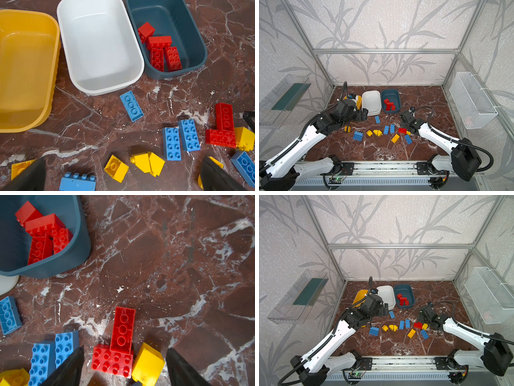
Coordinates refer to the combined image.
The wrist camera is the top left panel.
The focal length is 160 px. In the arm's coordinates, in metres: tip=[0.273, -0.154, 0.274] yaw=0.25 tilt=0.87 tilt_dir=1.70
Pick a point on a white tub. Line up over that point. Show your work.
White tub: pixel (98, 41)
Spot straight below the gripper: (104, 154)
Error right in the image ≈ -0.025 m
Error up in the image ≈ 0.260 m
Image right, in the arm's axes = (cos(yaw), sin(yaw)) = (cos(0.25), sin(0.25)) = (0.969, 0.247)
Image up, in the arm's axes = (-sin(yaw), cos(yaw)) = (-0.247, 0.969)
Move = error right · image right + error up · image up = -0.025 · (0.969, 0.247) + 0.260 · (-0.247, 0.969) = (-0.088, 0.246) m
Target = tip + move = (0.273, -0.154) + (-0.088, 0.246) = (0.185, 0.092) m
Length of the move = √((-0.088)² + 0.246²) = 0.261 m
Lined up already (within 0.02 m)? 0.261 ≥ 0.02, so no
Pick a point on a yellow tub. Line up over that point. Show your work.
Yellow tub: pixel (14, 66)
Spot straight below the gripper: (104, 154)
Error right in the image ≈ -0.220 m
Error up in the image ≈ 0.182 m
Image right, in the arm's axes = (cos(yaw), sin(yaw)) = (cos(0.25), sin(0.25)) = (0.969, 0.247)
Image up, in the arm's axes = (-sin(yaw), cos(yaw)) = (-0.247, 0.969)
Move = error right · image right + error up · image up = -0.220 · (0.969, 0.247) + 0.182 · (-0.247, 0.969) = (-0.258, 0.122) m
Target = tip + move = (0.273, -0.154) + (-0.258, 0.122) = (0.015, -0.032) m
Length of the move = √((-0.258)² + 0.122²) = 0.285 m
Lined up already (within 0.02 m)? 0.285 ≥ 0.02, so no
